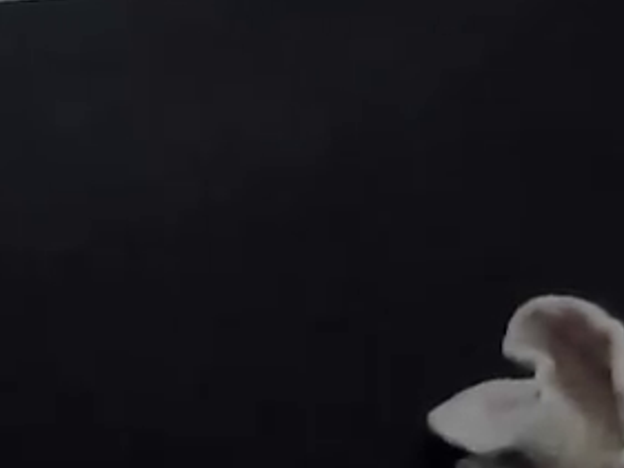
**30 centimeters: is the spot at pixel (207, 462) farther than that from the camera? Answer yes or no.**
Yes.

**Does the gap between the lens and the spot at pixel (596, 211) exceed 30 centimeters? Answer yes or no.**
Yes.

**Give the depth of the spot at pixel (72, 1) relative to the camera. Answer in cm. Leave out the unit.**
84.8

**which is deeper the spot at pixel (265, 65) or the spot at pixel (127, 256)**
spot at pixel (265, 65)

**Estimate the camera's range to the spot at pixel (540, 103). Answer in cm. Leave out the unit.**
68.0

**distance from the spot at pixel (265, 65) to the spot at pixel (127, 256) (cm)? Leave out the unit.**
22.9

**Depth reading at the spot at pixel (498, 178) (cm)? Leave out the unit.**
60.1

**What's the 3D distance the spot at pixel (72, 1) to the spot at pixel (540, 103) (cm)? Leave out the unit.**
35.5

